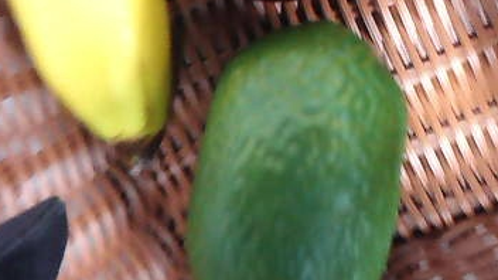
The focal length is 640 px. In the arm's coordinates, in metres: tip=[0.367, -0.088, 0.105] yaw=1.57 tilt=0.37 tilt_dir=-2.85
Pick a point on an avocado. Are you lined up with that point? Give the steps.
Avocado: pixel (297, 186)
Going straight down, the gripper lands at: (321, 191)
Offset right in the image ≈ -0.005 m
Offset up in the image ≈ 0.001 m
Image right, in the arm's axes = (cos(yaw), sin(yaw)) = (cos(1.57), sin(1.57)) = (0.001, 1.000)
Image up, in the arm's axes = (-sin(yaw), cos(yaw)) = (-1.000, 0.001)
Move = offset right × image right + offset up × image up = -0.005 × (0.001, 1.000) + 0.001 × (-1.000, 0.001) = (-0.001, -0.005) m
New position = tip + move = (0.367, -0.088) + (-0.001, -0.005) = (0.366, -0.093) m
Distance to move = √((-0.001)² + (-0.005)²) = 0.005 m
Lined up (within 0.02 m)? 0.005 < 0.02, so yes
